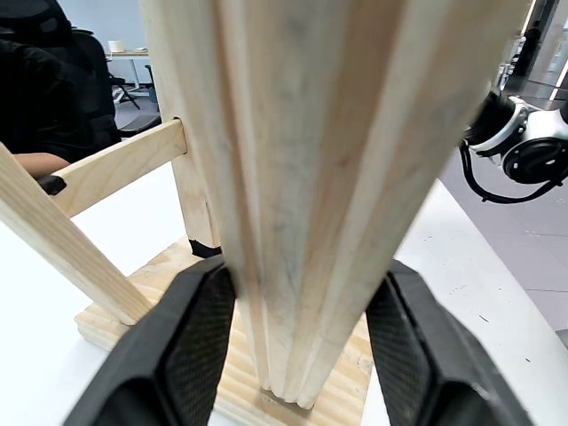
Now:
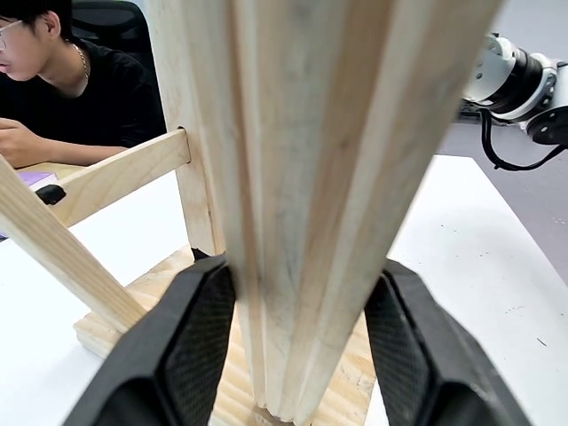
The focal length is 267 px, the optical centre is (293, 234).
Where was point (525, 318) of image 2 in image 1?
[467, 296]
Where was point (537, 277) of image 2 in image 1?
[475, 254]
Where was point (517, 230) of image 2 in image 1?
[455, 210]
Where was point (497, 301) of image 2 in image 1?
[441, 282]
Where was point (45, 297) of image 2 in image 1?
out of view
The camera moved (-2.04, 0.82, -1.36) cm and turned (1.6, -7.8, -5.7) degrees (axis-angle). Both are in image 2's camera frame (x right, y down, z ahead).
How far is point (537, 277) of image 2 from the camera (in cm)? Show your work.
In image 1: (475, 254)
Lens distortion: small
Without the rotation = (475, 254) rotated by (-1.6, 7.8, 5.7) degrees = (531, 286)
Disparity in y = 286 - 277 = 9 px, too small to triangulate
Depth by eye: about 31.6 cm
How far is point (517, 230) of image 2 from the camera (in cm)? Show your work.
In image 1: (455, 210)
Lens distortion: small
Without the rotation = (455, 210) rotated by (-1.6, 7.8, 5.7) degrees = (511, 235)
Disparity in x = 511 - 517 = -6 px, too small to triangulate
Depth by eye: about 40.1 cm
